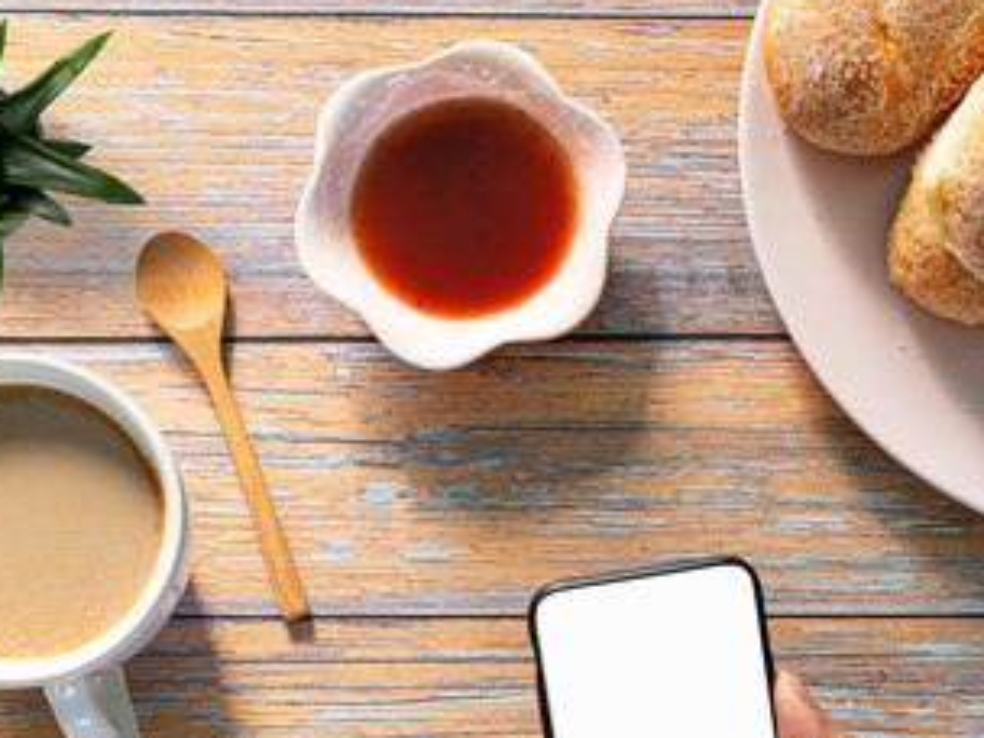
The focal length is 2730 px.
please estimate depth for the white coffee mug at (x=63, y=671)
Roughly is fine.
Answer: 81 centimeters
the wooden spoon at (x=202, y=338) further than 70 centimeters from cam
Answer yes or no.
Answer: Yes
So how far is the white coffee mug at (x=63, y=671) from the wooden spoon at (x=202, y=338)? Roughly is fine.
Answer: 14 centimeters
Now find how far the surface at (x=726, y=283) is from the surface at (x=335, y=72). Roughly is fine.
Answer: 15 centimeters
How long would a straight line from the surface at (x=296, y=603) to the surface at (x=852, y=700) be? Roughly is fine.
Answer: 19 centimeters
